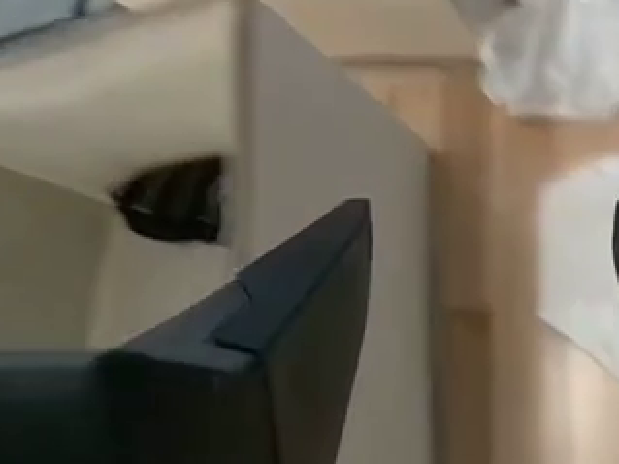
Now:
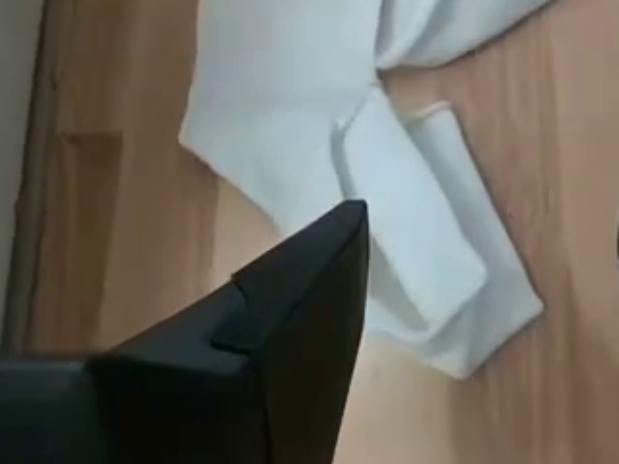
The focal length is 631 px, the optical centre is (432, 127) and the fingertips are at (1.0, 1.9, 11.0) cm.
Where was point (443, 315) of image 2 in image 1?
out of view
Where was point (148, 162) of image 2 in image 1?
[513, 330]
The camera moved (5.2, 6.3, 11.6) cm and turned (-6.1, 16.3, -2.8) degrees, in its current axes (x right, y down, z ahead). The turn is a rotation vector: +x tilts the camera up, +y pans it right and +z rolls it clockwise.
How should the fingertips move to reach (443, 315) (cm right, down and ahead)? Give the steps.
In image 1: out of view, so can't triangulate
Depth by eye ≈ 18.9 cm
Right of the camera = (x − centre x) × depth ÷ focal length = (443 − 432) × 18.9 ÷ 631 = 0.3 cm
Down from the camera = (y − centre y) × depth ÷ focal length = (315 − 127) × 18.9 ÷ 631 = 5.6 cm
Offset = (right, down, depth) − fingertips = (0.3, 5.6, 18.9) − (1.0, 1.9, 11.0) = (-0.7, 3.7, 7.9) cm
Between the fingers? no
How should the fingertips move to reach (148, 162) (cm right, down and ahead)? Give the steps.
In image 1: (513, 330)
Lens distortion: small
Without the rotation = (513, 330) rotated by (6.1, -16.3, 2.8) degrees = (324, 258)
Parallax in x = 324 − 148 = 176 px
Pixels from centre = 324 − 432 = -108 px
Depth = (focal length × move right − pixels from centre × move ahead) ÷ parallax = (631 × 5.2 − (-108) × 11.6) ÷ 176 = (3281.2 − (-1252.8)) ÷ 176 = 4534 ÷ 176 = 25.8 cm
Right of the camera = (x − centre x) × depth ÷ focal length = (148 − 432) × 25.8 ÷ 631 = -11.6 cm
Down from the camera = (y − centre y) × depth ÷ focal length = (162 − 127) × 25.8 ÷ 631 = 1.4 cm
Offset = (right, down, depth) − fingertips = (-11.6, 1.4, 25.8) − (1.0, 1.9, 11.0) = (-12.6, -0.5, 14.8) cm
Between the fingers? no
